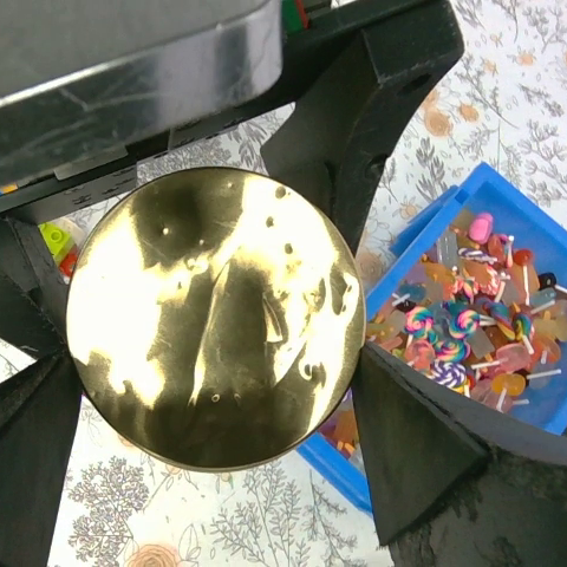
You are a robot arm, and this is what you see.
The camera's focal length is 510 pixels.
Confirm or deny: the round gold lid is wider than 4.2 cm.
Yes.
Work out whether the blue bin at 484,195 or the round gold lid is the more distant one.
The blue bin.
